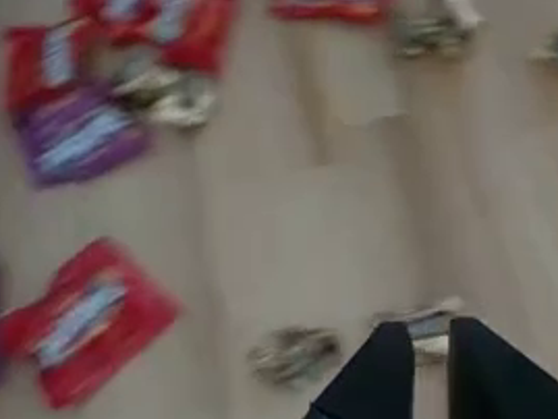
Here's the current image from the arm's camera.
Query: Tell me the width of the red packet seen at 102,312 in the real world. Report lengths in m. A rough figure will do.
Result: 0.07 metres or so.
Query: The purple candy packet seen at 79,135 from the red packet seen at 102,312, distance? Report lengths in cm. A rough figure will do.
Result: Around 12 centimetres.
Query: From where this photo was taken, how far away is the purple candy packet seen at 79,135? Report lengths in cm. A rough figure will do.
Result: It's 42 centimetres away.
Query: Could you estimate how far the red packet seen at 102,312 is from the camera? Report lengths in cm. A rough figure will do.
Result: The depth is 37 centimetres.
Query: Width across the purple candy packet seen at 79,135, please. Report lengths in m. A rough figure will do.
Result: About 0.07 metres.
